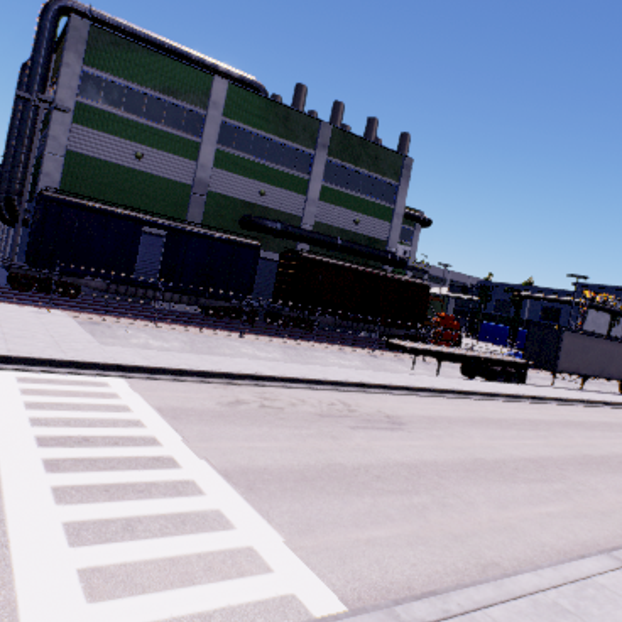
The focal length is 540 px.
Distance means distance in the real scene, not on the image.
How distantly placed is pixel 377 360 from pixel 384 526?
72.3 ft

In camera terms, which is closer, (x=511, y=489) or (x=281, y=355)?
(x=511, y=489)

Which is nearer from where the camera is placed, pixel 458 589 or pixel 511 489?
pixel 458 589

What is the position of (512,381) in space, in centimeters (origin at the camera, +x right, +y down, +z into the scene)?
(1142, 394, 2931)

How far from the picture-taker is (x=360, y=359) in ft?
94.7

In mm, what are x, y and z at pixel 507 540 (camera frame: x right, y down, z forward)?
(2975, 3434, 7871)

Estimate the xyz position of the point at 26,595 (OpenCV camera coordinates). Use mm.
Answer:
(-2467, 2506, 5128)

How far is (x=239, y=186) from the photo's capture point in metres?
36.4

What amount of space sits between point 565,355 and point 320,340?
15.3 meters

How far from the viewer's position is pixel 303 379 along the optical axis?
17.7 m

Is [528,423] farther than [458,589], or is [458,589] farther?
[528,423]

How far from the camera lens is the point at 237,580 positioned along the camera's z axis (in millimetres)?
5810

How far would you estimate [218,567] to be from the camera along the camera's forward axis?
603cm

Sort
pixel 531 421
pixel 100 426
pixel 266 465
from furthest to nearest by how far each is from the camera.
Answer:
1. pixel 531 421
2. pixel 100 426
3. pixel 266 465

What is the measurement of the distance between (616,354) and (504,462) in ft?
90.6

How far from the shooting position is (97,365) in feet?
48.0

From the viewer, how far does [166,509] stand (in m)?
7.25

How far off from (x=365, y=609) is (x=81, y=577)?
2770 mm

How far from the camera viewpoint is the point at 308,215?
39038mm

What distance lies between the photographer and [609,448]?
16.1 m

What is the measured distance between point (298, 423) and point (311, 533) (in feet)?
18.6

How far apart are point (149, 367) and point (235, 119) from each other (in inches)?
976

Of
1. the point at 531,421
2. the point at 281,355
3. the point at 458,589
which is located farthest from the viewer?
the point at 281,355
